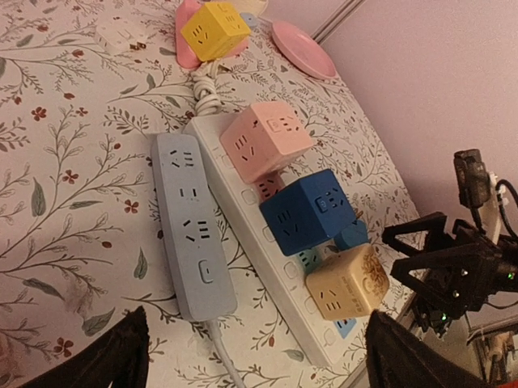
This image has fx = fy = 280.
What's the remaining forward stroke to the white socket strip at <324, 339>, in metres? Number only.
0.093
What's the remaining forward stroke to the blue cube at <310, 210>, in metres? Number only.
0.138
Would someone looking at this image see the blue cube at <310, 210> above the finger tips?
yes
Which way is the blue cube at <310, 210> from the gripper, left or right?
right
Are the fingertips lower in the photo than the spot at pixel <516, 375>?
no
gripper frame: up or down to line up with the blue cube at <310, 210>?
down
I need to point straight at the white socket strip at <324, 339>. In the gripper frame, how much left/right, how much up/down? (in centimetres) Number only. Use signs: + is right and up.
[6.7, -15.2]
